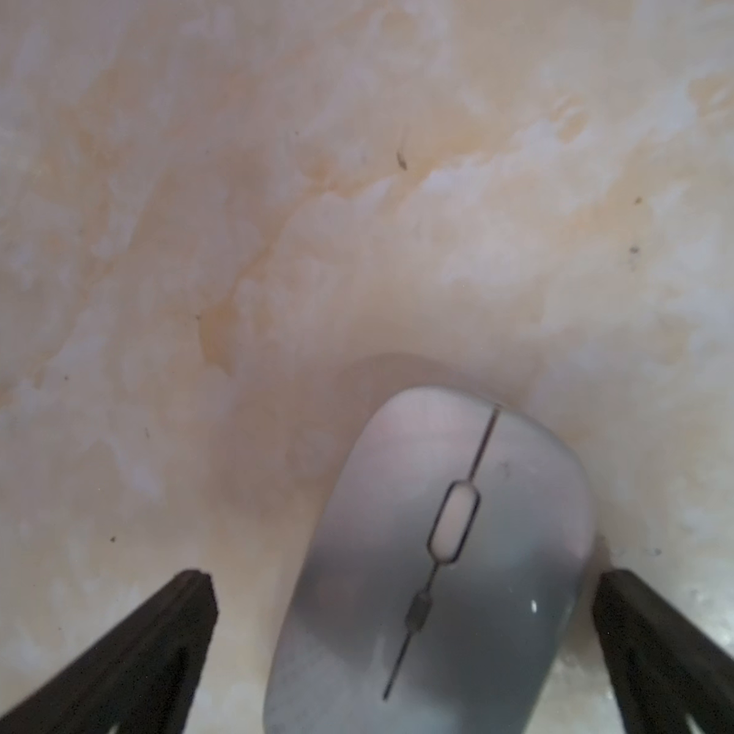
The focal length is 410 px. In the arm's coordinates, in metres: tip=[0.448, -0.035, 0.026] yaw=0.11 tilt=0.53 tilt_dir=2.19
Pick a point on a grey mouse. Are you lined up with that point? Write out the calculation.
Grey mouse: pixel (443, 572)
Where the gripper would land: (397, 595)
Offset right in the picture ≈ 0.011 m
Offset up in the picture ≈ 0.007 m
Picture right, in the arm's axes = (cos(yaw), sin(yaw)) = (cos(0.11), sin(0.11)) = (0.994, 0.110)
Picture up, in the arm's axes = (-sin(yaw), cos(yaw)) = (-0.110, 0.994)
Move = offset right × picture right + offset up × picture up = 0.011 × (0.994, 0.110) + 0.007 × (-0.110, 0.994) = (0.010, 0.008) m
Goal = tip + move = (0.448, -0.035) + (0.010, 0.008) = (0.458, -0.027) m
Distance to move = √(0.010² + 0.008²) = 0.013 m
Lined up (within 0.02 m)? 0.013 < 0.02, so yes
